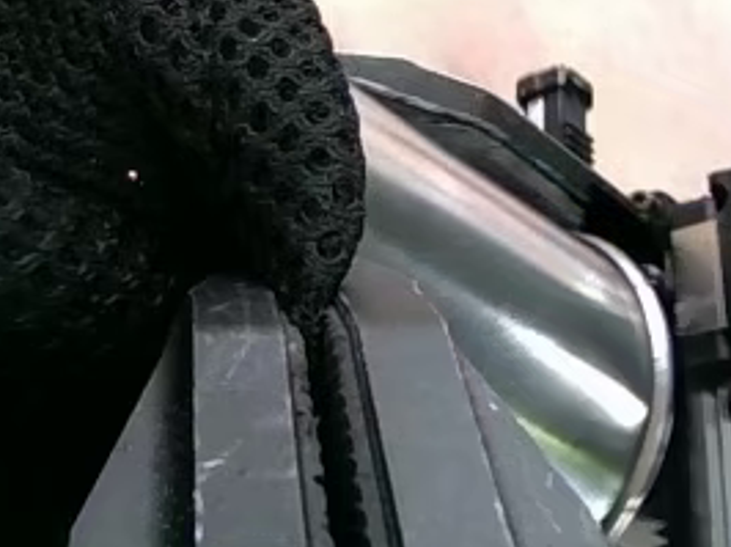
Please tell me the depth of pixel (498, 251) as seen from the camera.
129 mm
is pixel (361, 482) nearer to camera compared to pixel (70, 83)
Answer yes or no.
yes
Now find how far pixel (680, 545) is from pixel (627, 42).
178 mm
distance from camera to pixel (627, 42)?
301 mm
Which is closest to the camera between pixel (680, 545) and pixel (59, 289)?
pixel (59, 289)
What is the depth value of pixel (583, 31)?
285 mm
